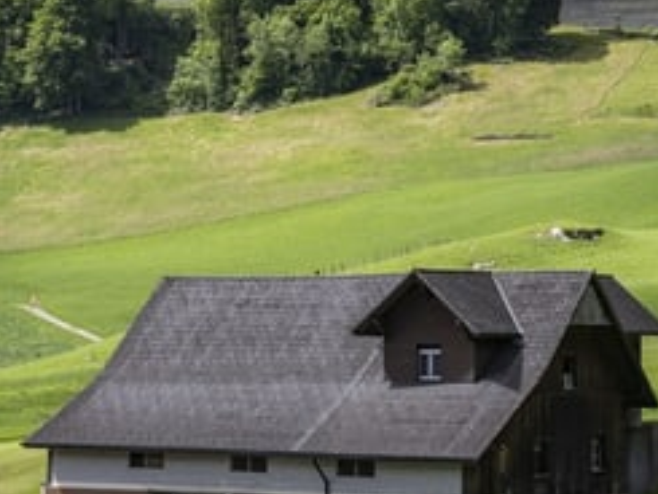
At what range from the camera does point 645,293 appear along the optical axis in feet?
257

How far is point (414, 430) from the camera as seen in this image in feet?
154

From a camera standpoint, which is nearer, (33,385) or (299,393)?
(299,393)

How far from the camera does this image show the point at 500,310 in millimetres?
49935

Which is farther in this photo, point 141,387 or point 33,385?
point 33,385

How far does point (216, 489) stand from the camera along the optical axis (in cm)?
4886

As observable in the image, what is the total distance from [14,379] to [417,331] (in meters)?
34.8

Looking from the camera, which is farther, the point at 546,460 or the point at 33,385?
the point at 33,385

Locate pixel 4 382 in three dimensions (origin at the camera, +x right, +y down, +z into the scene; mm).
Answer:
(-12459, 5192, 80526)

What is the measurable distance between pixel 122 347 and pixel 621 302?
13.0 m

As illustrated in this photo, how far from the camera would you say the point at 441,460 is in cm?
4545

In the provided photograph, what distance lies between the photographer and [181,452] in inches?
1945

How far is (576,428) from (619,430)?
80.9 inches

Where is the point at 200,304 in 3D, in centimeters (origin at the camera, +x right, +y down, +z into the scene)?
(-333, 149, 5395)

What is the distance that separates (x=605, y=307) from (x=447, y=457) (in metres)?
8.12

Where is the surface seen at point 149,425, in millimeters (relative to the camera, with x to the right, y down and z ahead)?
(-4321, 4292, 50357)

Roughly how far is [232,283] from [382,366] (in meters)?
6.02

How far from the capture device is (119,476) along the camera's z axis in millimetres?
50188

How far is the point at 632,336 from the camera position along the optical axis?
53.4 m

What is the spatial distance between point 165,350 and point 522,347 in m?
9.50

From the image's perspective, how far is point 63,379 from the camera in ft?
252
